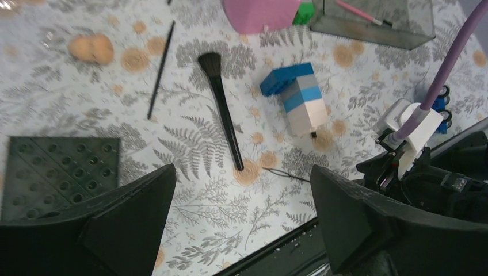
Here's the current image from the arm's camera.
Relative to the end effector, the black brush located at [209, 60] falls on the left.
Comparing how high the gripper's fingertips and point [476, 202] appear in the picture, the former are higher.
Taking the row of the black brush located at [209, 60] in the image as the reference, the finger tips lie below it.
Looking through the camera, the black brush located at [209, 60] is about 38 cm away.
